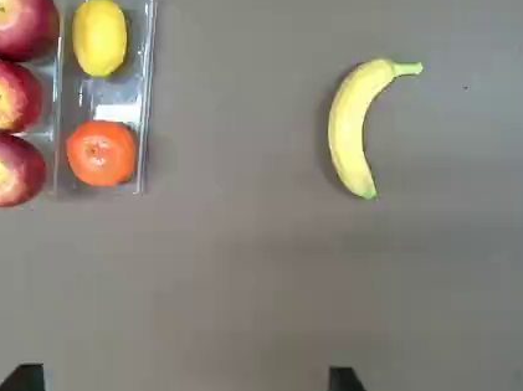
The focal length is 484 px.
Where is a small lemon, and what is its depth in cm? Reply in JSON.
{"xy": [98, 35], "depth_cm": 51.0}
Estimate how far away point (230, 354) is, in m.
0.65
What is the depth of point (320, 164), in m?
0.60
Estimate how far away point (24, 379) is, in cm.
13.1
